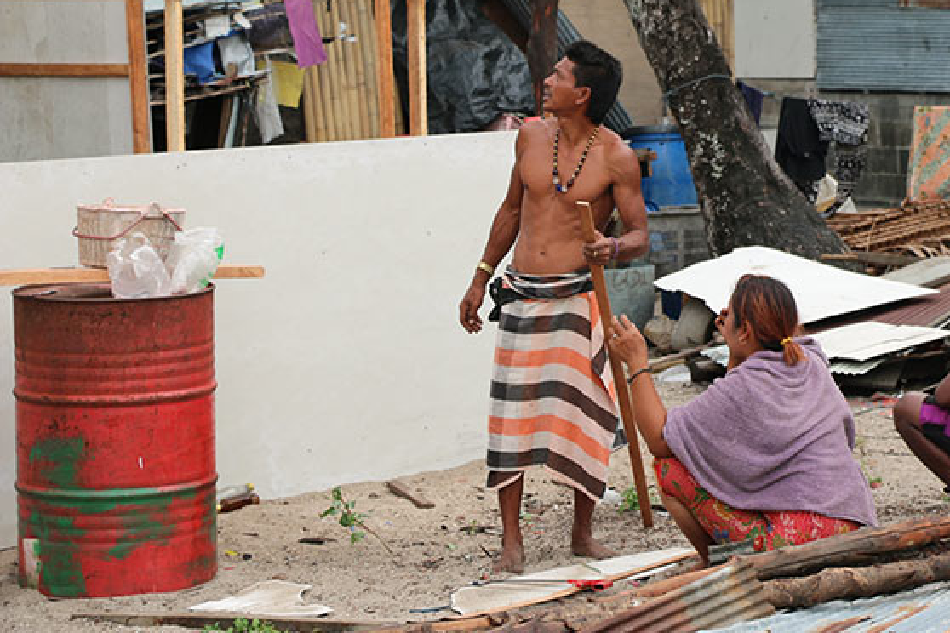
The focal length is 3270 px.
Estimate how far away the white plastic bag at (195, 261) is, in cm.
1104.7
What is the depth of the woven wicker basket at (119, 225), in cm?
1090.6
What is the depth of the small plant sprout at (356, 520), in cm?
1291.4
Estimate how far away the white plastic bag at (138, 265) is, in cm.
1080.5
